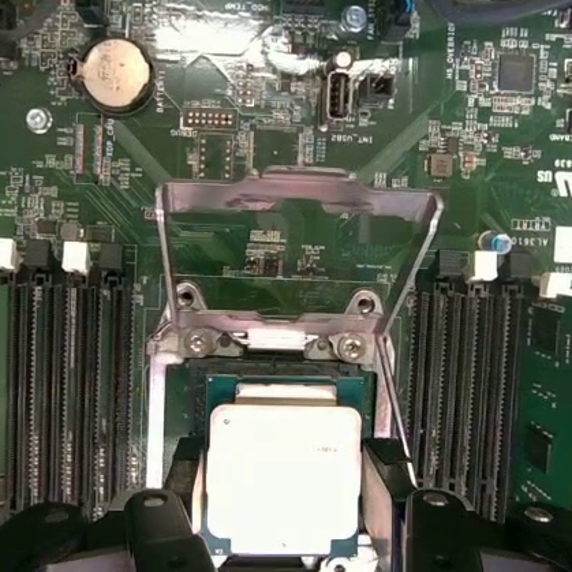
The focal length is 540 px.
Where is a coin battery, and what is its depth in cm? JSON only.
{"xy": [113, 71], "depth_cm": 15.9}
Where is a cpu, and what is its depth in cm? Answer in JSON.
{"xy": [286, 477], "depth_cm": 14.9}
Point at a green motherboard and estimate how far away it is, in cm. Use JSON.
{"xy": [471, 161], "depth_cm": 16.8}
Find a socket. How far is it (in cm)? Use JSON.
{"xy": [186, 392], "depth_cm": 16.8}
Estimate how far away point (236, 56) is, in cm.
16.6
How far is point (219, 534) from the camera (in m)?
0.152
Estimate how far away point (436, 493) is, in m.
0.112
